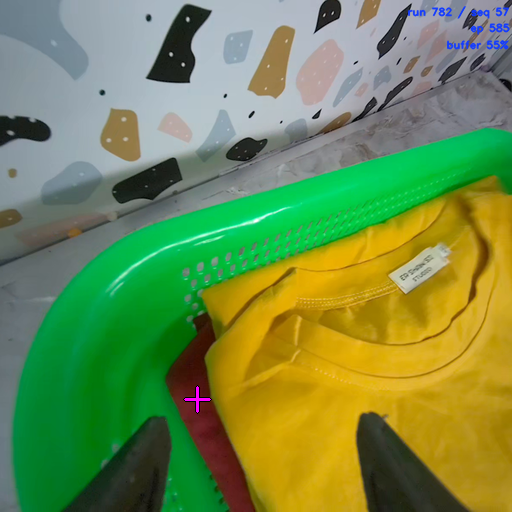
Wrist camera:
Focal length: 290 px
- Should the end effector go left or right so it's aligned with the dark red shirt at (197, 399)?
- Left.
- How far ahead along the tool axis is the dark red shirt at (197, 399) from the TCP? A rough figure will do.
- 4 centimeters.
